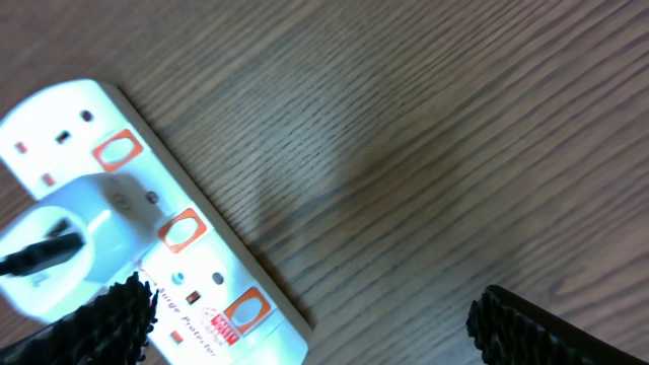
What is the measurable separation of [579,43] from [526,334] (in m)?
0.175

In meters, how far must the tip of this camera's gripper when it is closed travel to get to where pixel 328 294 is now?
0.105

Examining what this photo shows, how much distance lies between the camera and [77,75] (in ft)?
0.648

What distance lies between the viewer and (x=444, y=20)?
7.11 inches

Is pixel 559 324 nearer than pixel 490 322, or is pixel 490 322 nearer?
pixel 559 324

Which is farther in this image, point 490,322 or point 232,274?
point 232,274

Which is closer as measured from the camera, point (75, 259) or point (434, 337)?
point (75, 259)

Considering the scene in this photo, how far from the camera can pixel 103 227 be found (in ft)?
0.463

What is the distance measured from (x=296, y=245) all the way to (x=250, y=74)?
103 mm

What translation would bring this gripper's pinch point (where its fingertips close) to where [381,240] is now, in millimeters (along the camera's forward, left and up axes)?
(96, -35, 0)

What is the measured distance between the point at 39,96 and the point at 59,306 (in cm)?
10.9

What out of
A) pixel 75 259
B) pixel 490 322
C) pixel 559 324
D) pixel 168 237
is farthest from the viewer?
pixel 168 237

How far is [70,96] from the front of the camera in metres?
0.174

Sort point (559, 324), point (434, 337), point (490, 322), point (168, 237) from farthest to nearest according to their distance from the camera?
point (434, 337) → point (168, 237) → point (490, 322) → point (559, 324)

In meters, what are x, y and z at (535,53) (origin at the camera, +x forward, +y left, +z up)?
(0.178, -0.117, 0.070)

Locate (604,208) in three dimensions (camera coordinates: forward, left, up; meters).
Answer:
(0.181, -0.157, -0.015)

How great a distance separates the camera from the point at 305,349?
0.590 feet

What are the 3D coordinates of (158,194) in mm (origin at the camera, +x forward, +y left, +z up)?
(175, 87, -7)

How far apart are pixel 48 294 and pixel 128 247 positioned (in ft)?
0.142

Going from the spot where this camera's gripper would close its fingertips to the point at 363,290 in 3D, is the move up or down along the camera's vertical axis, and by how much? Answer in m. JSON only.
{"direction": "down", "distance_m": 0.030}

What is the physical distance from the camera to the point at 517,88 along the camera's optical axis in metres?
0.180

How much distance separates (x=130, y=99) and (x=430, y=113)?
17.6 cm

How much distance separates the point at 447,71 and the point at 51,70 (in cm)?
23.5

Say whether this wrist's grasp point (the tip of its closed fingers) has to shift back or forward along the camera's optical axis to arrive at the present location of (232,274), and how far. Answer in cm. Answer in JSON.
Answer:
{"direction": "forward", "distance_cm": 8.0}

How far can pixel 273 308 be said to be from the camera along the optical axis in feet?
0.582

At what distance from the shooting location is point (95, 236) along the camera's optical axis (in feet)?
0.460

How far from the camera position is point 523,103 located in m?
0.180
